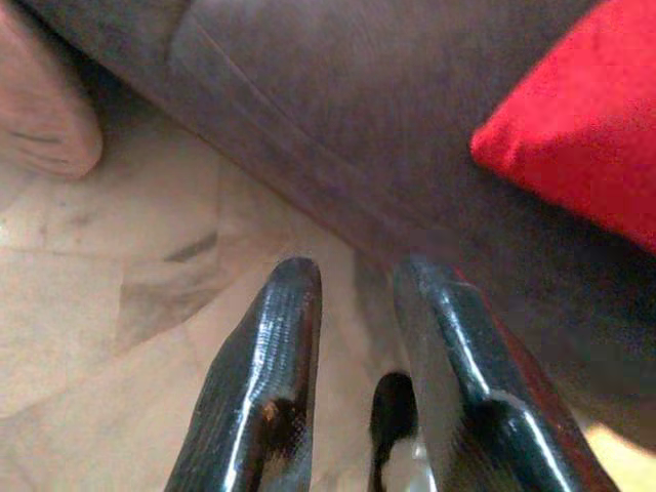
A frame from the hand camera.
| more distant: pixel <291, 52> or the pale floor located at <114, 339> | pale floor located at <114, 339> |
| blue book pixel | Blue book not visible. |
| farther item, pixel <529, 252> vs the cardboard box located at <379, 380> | No cardboard box in view. |
